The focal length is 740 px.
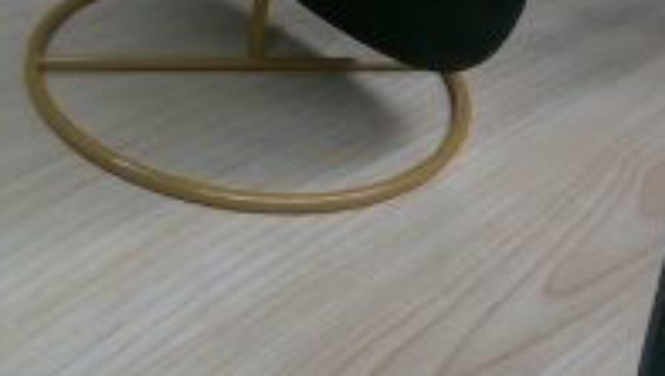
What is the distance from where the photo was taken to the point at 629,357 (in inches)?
7.79

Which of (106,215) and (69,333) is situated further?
(106,215)

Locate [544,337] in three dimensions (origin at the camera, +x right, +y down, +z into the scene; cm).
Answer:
(5.3, 3.9, 19.7)

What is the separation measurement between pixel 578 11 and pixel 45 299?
0.289 m

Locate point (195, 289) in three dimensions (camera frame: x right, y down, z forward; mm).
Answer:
(-35, 26, 184)

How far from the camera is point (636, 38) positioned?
0.356 m

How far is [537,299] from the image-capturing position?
0.682ft

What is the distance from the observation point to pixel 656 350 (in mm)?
96

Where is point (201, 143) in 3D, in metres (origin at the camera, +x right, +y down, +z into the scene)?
(-0.042, -0.014, 0.231)

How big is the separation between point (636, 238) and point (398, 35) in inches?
3.76

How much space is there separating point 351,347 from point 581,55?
0.204 metres

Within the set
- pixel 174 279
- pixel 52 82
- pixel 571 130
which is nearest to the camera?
pixel 174 279

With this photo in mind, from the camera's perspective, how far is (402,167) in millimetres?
242

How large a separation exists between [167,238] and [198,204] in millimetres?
17

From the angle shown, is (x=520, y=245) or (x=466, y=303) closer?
(x=466, y=303)

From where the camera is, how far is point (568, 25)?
0.354 metres

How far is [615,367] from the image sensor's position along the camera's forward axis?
194 mm

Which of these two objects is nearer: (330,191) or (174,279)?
(174,279)

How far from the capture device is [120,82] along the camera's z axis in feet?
0.816

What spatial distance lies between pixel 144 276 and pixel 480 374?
86mm

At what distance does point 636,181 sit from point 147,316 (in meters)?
0.173

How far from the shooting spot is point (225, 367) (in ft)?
0.551

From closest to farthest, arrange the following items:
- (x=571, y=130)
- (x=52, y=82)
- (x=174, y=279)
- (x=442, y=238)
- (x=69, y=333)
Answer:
1. (x=69, y=333)
2. (x=174, y=279)
3. (x=442, y=238)
4. (x=52, y=82)
5. (x=571, y=130)
